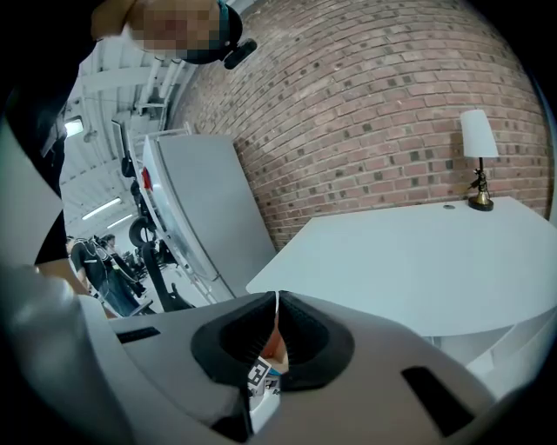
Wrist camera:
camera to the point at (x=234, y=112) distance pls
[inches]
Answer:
29.7 in.
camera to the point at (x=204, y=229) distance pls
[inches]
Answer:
24.9 in.
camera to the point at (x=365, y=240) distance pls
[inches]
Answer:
16.9 in.
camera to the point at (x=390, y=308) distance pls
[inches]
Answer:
7.7 in.
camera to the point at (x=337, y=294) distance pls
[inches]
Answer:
11.4 in.
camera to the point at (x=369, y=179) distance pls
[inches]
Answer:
21.8 in.
